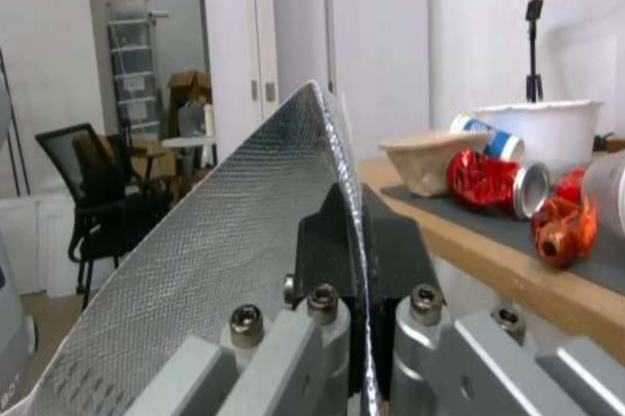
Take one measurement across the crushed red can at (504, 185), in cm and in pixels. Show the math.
Physical span ~ 13.1 cm
Edges: (446, 175), (548, 194)
Apparent span = sqrt((548 - 446)**2 + (194 - 175)**2) = 104 px
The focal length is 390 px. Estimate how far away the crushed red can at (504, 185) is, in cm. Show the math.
Distance from the camera = focal length * physical span / apparent span = 390 * 13.1 / 104 = 49.1 cm
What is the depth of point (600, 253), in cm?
34.7
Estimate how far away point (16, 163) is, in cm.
301.0
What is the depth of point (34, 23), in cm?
310.1
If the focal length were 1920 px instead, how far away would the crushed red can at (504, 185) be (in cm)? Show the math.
Distance from the camera = focal length * physical span / apparent span = 1920 * 13.1 / 104 = 241.8 cm
